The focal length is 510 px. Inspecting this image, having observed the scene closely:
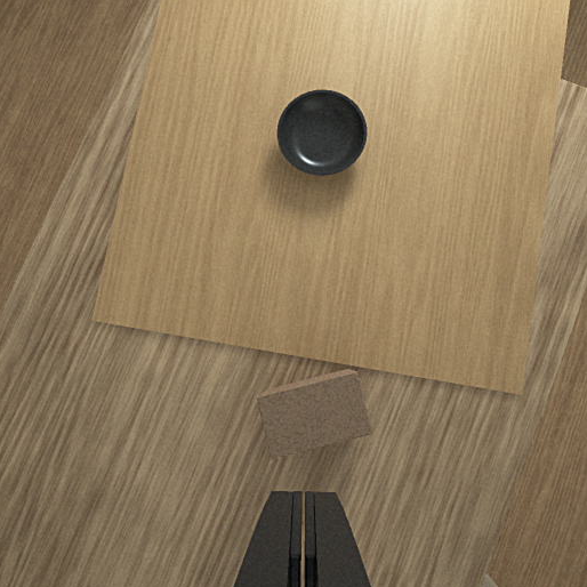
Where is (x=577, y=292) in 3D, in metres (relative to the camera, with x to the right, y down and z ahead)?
(0.276, 0.000, 0.490)

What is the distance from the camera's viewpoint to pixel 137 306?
0.50 metres

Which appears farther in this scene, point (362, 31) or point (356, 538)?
point (362, 31)

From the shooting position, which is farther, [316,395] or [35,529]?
[35,529]

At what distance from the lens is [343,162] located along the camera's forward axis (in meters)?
0.50

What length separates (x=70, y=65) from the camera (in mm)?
1516

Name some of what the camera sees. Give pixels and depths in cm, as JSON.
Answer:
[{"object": "bowl", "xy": [322, 133], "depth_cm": 51.3}, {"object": "box", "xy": [313, 413], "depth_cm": 38.9}]

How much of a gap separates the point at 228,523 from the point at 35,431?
0.681ft

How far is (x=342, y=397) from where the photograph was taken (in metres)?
0.39

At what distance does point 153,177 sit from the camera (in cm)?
51.8

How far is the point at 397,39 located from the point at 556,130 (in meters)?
0.19

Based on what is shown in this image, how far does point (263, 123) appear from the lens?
1.710 feet

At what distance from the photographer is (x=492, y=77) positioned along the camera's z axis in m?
0.52

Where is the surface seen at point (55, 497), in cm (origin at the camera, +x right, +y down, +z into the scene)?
(-22.8, 19.5, 48.3)

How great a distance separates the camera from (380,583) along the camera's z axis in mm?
463

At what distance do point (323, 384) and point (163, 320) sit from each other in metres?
0.19

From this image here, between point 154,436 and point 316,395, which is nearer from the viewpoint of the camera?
point 316,395

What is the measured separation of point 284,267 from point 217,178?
0.377ft
